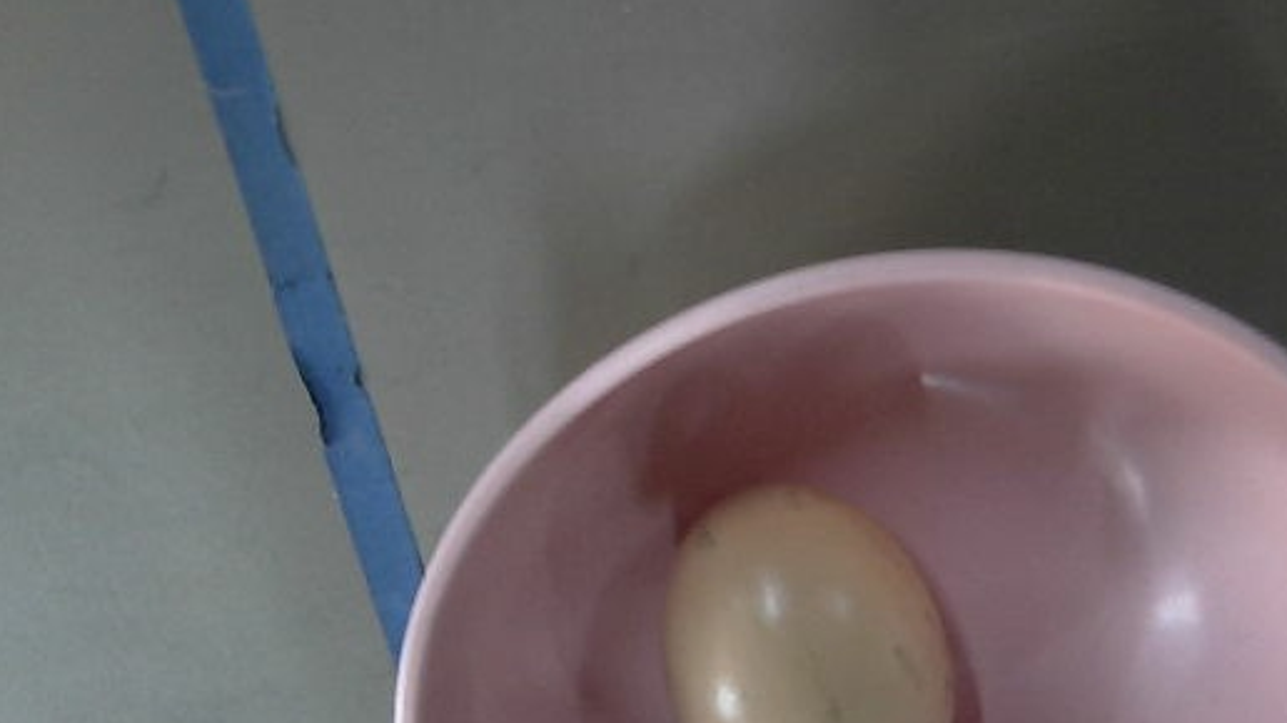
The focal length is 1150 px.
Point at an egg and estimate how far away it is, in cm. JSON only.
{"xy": [804, 636], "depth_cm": 16.4}
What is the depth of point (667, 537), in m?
0.180
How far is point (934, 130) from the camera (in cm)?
17.1
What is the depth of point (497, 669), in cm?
15.8
